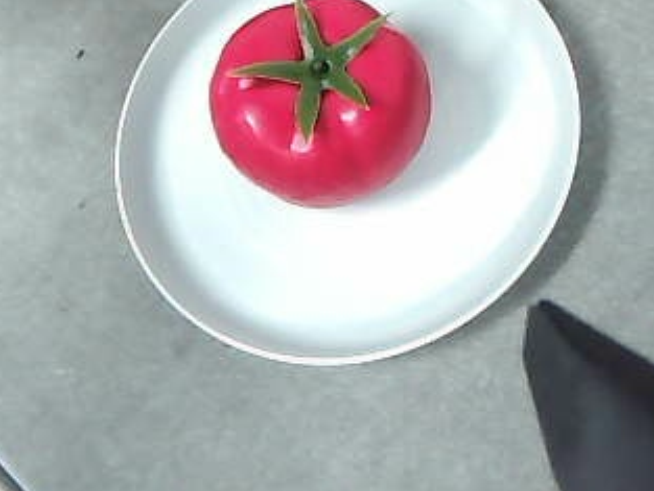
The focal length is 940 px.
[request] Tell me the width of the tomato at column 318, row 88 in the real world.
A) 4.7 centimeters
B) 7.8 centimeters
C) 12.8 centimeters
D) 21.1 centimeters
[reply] B
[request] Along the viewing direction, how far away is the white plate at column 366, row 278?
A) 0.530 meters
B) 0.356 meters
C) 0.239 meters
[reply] B
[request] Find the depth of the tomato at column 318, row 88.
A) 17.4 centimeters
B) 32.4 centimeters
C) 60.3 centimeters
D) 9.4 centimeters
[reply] B
